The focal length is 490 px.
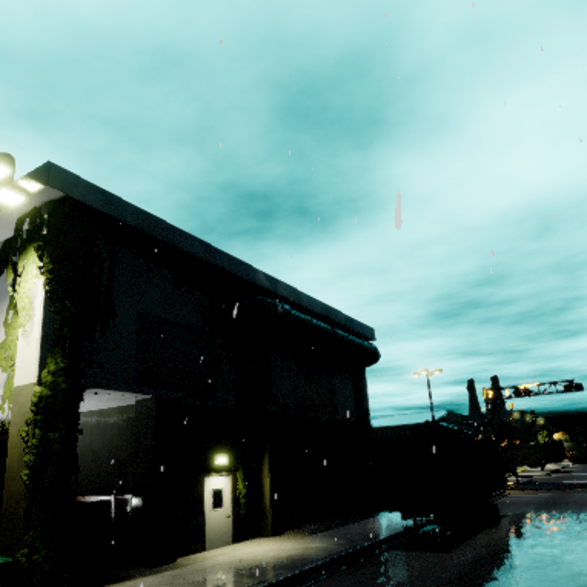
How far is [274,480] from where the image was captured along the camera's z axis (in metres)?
19.2

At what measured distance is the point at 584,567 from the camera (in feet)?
39.9

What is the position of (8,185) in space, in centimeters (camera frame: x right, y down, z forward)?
(-721, -265, 1248)

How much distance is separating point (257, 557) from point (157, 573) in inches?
124

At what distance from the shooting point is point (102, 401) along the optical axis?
611 inches

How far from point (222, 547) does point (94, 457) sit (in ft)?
17.9

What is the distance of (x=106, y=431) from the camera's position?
54.4 ft

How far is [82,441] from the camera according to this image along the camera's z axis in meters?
17.1

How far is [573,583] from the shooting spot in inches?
424

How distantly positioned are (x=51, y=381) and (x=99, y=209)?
5030 mm

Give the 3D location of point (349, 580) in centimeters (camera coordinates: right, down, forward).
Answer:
(141, 738, 1204)

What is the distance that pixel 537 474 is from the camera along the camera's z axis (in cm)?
6320

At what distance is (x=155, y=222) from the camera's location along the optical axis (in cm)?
1600

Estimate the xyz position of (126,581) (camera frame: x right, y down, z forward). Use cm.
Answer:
(-428, 740, 1188)

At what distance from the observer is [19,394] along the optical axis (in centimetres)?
1203
